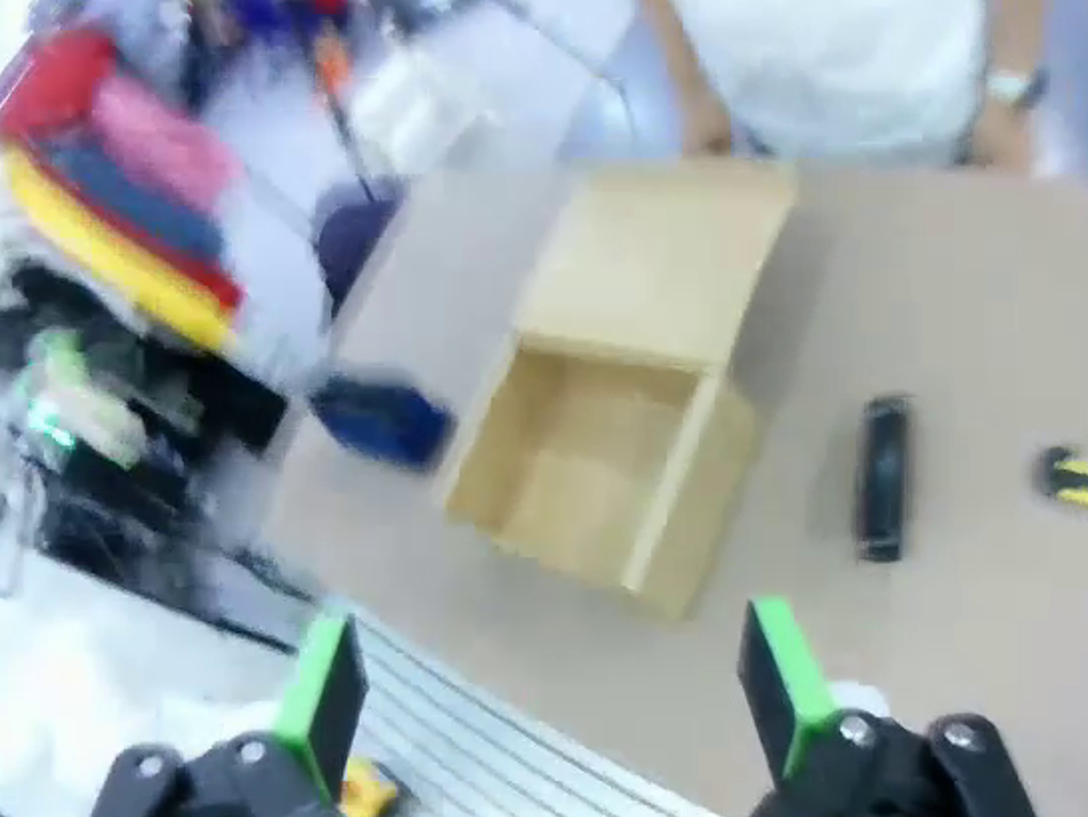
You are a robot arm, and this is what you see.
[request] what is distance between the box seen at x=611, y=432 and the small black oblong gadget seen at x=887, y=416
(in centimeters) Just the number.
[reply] 26.9
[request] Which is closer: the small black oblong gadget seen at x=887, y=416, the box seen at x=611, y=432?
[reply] small black oblong gadget
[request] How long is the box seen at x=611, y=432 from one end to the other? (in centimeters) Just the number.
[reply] 40.4
